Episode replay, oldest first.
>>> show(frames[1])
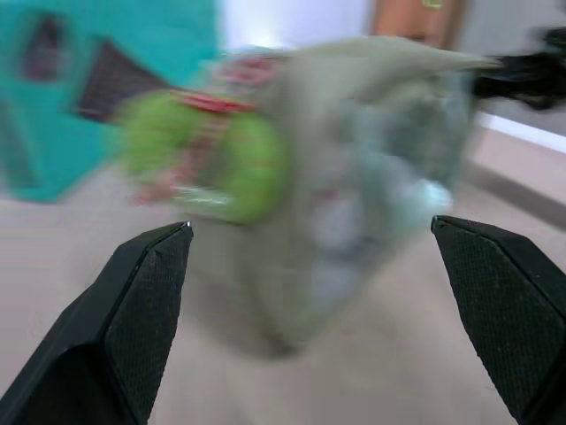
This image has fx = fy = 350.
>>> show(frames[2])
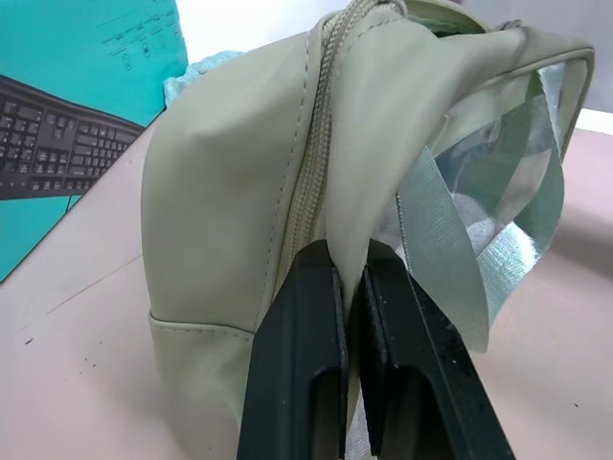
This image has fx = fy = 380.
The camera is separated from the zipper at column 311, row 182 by 9.6 centimeters.
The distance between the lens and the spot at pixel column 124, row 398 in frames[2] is 19.2 centimeters.
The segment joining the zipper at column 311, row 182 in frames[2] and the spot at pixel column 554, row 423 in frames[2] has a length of 18.0 centimeters.
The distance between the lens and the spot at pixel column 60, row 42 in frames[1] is 29.0 centimeters.
